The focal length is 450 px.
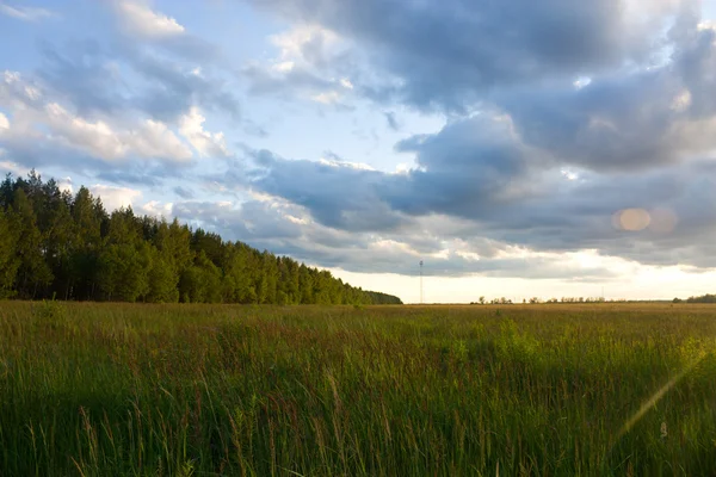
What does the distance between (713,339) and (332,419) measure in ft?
31.7

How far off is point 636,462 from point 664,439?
1.93 feet

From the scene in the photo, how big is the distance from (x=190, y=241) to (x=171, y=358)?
69796 millimetres

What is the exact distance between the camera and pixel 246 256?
73.0 m

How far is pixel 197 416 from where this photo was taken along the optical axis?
287 cm

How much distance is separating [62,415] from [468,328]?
8.96 m

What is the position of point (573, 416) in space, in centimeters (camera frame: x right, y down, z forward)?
(176, 146, 364)

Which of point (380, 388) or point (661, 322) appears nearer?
point (380, 388)

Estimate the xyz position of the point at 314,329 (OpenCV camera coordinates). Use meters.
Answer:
(-0.87, 1.83, 8.94)

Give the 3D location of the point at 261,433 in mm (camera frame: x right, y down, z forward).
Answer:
(-709, 1440, 3285)

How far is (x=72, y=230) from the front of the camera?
5003 cm

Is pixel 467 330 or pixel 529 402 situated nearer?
pixel 529 402

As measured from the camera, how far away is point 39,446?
3.24m

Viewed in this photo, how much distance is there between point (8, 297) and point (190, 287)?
1871cm

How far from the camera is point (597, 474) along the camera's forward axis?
8.86ft

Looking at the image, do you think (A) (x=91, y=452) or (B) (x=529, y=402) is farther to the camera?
(B) (x=529, y=402)

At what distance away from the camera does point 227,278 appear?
6175cm

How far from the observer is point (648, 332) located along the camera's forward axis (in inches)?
435

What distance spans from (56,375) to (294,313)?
40.7ft

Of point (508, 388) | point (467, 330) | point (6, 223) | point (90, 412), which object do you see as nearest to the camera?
point (90, 412)

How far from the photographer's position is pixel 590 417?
347cm

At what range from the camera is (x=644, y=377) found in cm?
552

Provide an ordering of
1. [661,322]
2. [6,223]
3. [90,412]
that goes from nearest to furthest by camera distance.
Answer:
[90,412] < [661,322] < [6,223]
